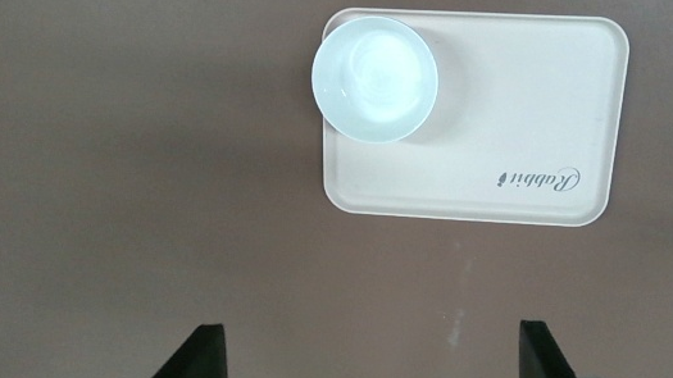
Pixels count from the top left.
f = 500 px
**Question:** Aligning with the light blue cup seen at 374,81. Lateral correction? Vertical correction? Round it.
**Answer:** That's 0.02 metres left and 0.10 metres up.

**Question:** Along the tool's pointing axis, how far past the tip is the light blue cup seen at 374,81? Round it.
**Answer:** 0.35 metres more.

